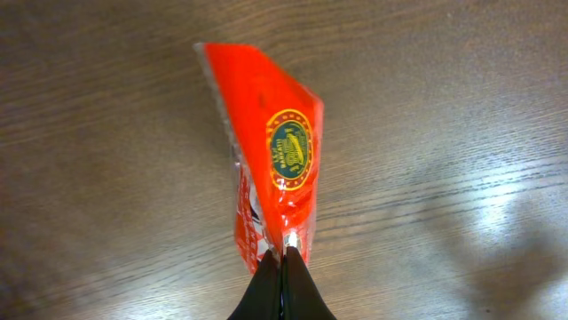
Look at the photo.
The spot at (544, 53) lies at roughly 23.0 cm from the camera.
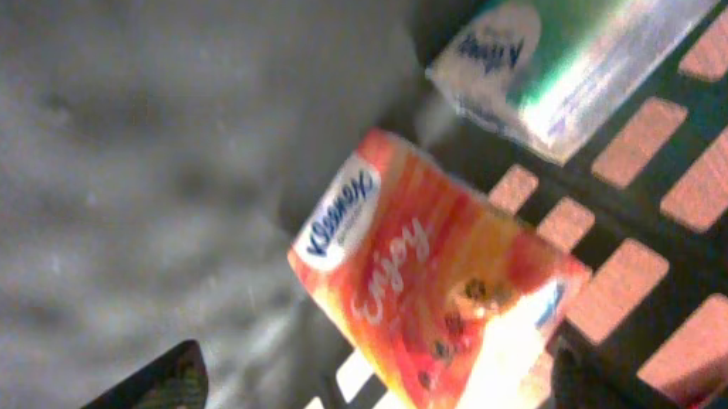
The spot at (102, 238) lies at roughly 14.0 cm from the camera.
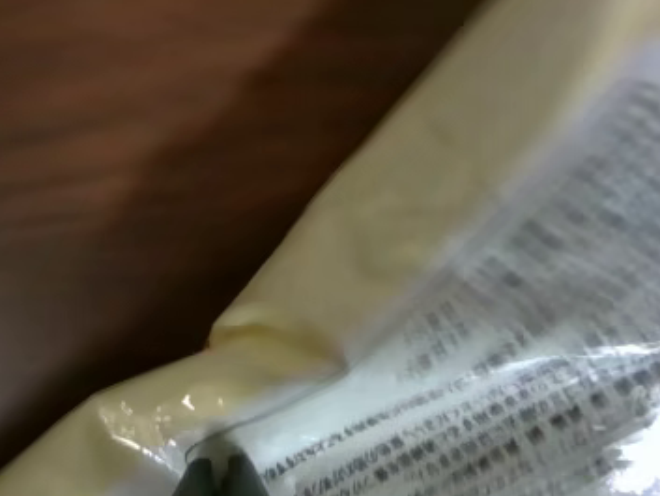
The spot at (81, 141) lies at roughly 9.1 cm from the camera.
